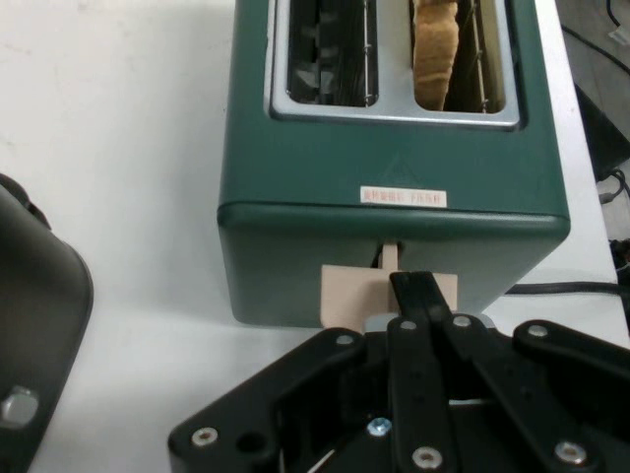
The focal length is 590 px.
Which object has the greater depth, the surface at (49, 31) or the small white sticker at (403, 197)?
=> The surface at (49, 31)
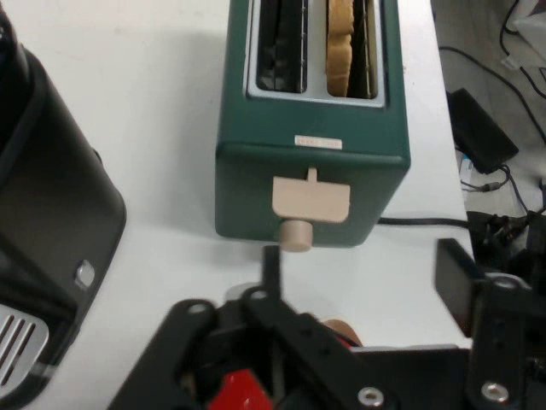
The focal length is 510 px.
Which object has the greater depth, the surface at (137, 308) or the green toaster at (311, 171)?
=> The surface at (137, 308)
